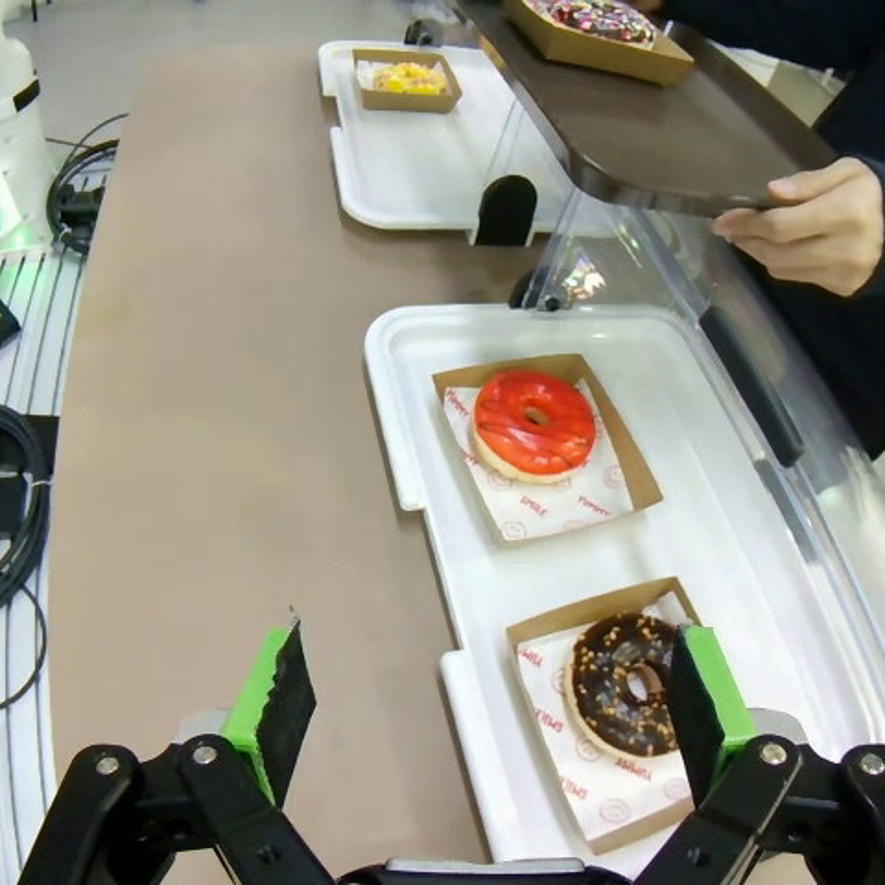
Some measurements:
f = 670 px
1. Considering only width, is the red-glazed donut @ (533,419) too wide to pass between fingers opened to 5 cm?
yes
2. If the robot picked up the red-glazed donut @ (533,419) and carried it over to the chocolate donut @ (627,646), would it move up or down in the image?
down
